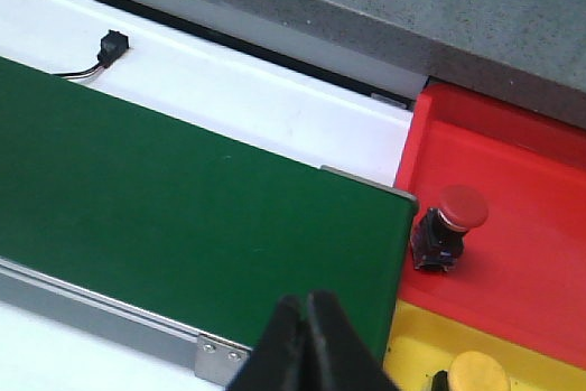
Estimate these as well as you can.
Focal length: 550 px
Suppose the red tray @ (559, 275) and a cup placed at the exact middle of the image trade positions. Which way does the red tray @ (559, 275) travel, left or right?
Answer: left
Would a person facing the camera need to reach to their right to get the yellow button @ (480, 389)?
Answer: no
In a list sorted by increasing x-coordinate, would an object exactly at the image centre come after or before the yellow button @ (480, 389)?
Answer: before
